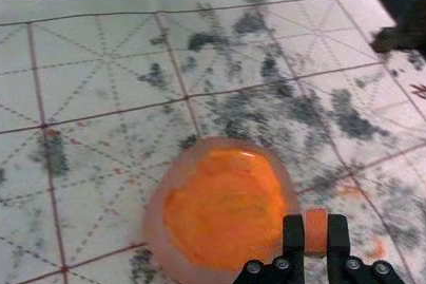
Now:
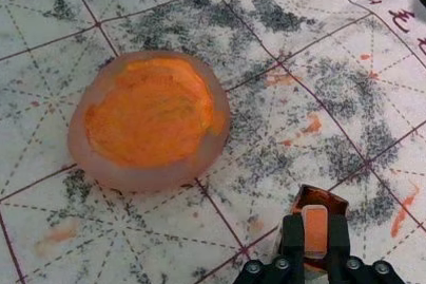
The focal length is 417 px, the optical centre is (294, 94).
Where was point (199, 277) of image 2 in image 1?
out of view
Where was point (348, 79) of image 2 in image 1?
[415, 206]
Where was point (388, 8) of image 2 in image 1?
out of view
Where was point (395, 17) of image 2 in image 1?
out of view
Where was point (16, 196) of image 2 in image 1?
[84, 267]
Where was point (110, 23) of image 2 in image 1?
[197, 99]
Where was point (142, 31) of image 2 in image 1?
[225, 112]
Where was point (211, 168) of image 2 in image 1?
hidden
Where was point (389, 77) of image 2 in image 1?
out of view
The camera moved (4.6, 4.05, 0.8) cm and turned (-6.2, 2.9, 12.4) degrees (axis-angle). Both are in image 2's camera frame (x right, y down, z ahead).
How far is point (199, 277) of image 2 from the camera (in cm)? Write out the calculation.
Same point in image 1: out of view, so can't triangulate
Depth by eye: about 21.9 cm
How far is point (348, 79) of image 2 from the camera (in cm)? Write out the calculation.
Same point in image 1: (415, 206)
Lens distortion: small
With the camera's turn undone = (415, 206) rotated by (6.2, -2.9, -12.4) degrees = (406, 133)
Shift in x = 406 - 348 = 58 px
Pixels from centre = 406 - 294 = 112 px
Depth = (focal length * move right - pixels from centre * move ahead) / shift = (417 * 4.6 - 112 * 0.8) / 58 = (1918.2 - 89.6) / 58 = 1828.6 / 58 = 31.5 cm
